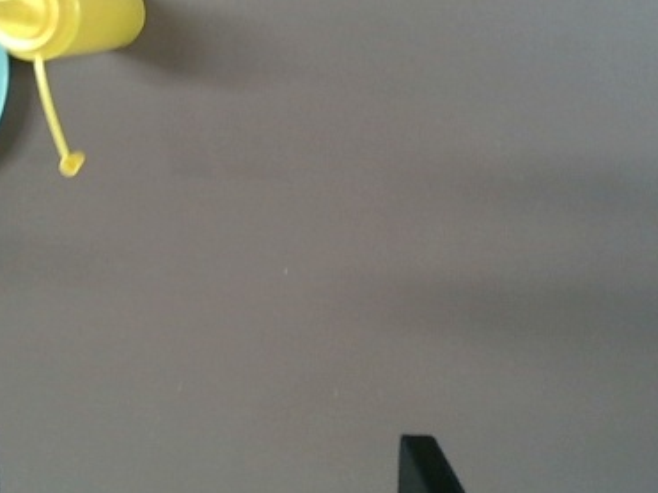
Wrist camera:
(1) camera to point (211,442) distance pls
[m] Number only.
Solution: 0.544
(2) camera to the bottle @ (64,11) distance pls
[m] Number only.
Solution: 0.309
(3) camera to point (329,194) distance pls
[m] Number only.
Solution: 0.476
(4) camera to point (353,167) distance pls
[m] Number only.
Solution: 0.470
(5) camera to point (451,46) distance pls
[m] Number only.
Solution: 0.445
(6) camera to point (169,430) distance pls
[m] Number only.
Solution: 0.541
